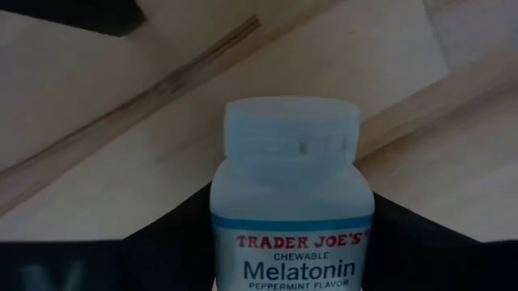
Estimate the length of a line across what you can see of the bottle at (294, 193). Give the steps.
Real size ≈ 4.5 cm
Edges: (210, 193), (371, 193)
Size in pixels = 371 − 210 = 161 px
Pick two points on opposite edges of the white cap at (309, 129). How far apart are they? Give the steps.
Real size ≈ 3.6 cm
Edges: (225, 128), (358, 130)
Size in pixels = √((358 − 225)² + (130 − 128)²) = 133 px
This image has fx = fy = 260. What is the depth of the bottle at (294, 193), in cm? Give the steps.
Distance from the camera = focal length × real size / size in pixels = 260 × 4.5 / 161 = 7.3 cm
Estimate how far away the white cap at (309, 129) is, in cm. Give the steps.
Distance from the camera = focal length × real size / size in pixels = 260 × 3.6 / 133 = 7.0 cm
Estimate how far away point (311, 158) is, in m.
0.067
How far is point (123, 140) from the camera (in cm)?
9.6
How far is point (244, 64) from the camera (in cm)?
8.7
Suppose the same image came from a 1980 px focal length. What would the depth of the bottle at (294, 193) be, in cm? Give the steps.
Distance from the camera = focal length × real size / size in pixels = 1980 × 4.5 / 161 = 55.3 cm
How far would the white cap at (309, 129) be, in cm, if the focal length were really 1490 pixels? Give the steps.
Distance from the camera = focal length × real size / size in pixels = 1490 × 3.6 / 133 = 40.3 cm
